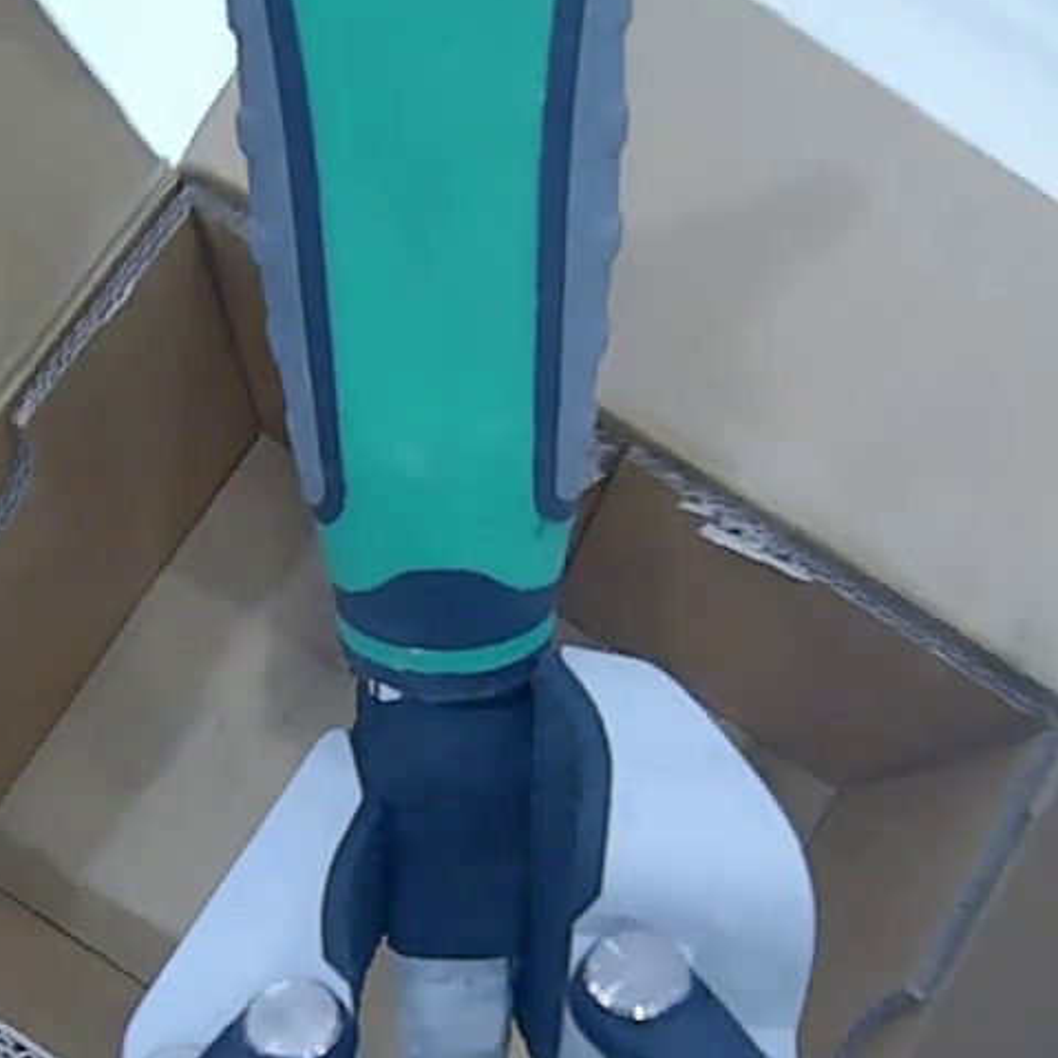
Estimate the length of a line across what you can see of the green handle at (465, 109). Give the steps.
Actual size ≈ 2.7 cm
Opposite edges: (241, 109), (623, 109)
Size in the image = 623 - 241 = 382 px
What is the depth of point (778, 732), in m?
0.419
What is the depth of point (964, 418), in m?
0.298
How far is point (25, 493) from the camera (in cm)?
32.9
